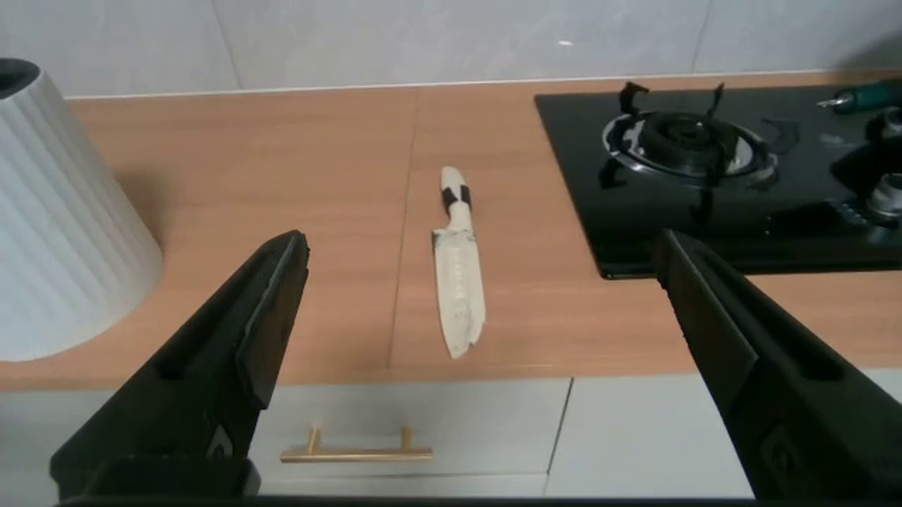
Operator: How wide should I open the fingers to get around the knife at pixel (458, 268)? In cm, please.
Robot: ~4 centimetres
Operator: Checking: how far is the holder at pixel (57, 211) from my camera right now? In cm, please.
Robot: ~35 centimetres
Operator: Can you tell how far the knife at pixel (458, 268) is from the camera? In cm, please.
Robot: ~41 centimetres
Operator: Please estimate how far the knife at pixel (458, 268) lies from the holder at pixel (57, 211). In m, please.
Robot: ~0.31 metres
